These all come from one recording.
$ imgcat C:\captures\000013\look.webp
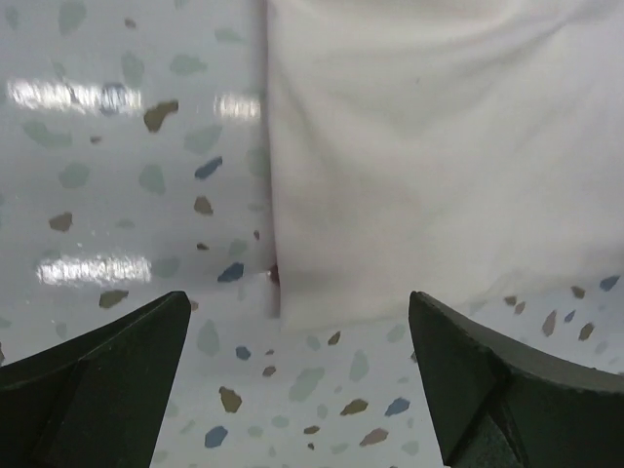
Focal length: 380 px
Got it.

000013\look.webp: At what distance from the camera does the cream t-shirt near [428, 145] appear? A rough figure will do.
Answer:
22 centimeters
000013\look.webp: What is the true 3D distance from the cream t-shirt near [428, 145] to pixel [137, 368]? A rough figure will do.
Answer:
19 centimeters
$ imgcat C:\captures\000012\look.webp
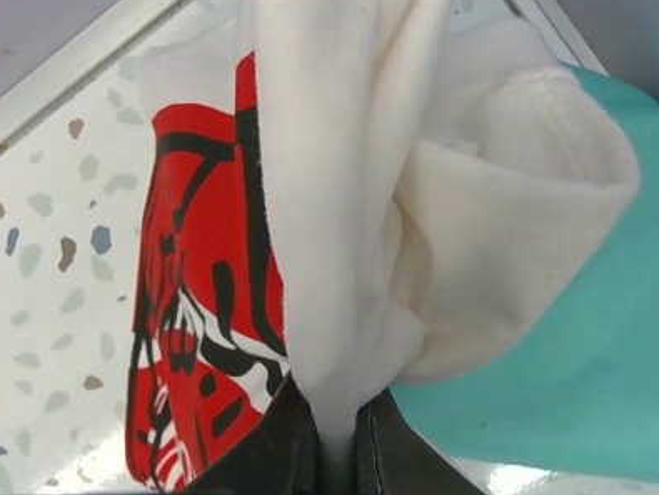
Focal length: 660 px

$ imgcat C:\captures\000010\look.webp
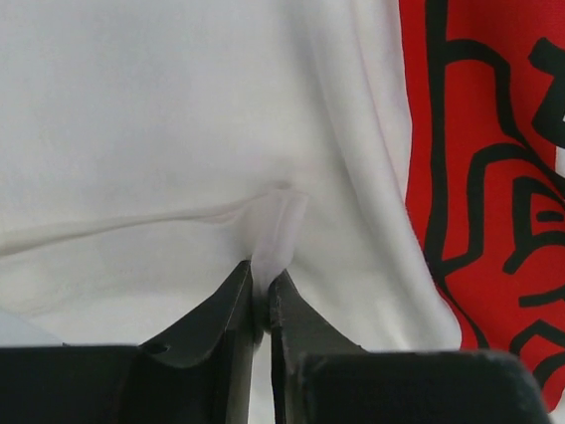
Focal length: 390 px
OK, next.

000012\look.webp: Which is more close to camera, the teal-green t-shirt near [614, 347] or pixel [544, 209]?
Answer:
pixel [544, 209]
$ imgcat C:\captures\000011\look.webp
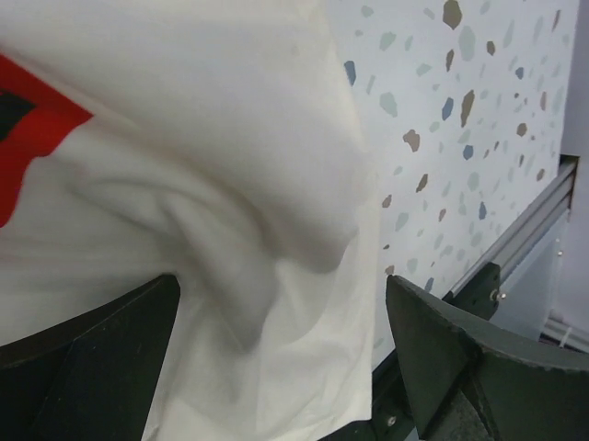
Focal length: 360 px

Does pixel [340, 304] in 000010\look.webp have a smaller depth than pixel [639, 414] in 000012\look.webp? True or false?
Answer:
true
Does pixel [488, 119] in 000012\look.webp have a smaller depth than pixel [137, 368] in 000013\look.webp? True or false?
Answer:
false
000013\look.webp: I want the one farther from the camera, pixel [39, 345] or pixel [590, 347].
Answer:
pixel [590, 347]
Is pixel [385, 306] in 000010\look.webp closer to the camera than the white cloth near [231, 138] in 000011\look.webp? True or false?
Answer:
false
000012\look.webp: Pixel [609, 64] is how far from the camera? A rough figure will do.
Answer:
36 centimeters
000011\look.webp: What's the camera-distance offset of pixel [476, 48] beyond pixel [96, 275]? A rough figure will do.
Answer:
11 centimeters
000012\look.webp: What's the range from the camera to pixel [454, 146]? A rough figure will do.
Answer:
13 centimeters
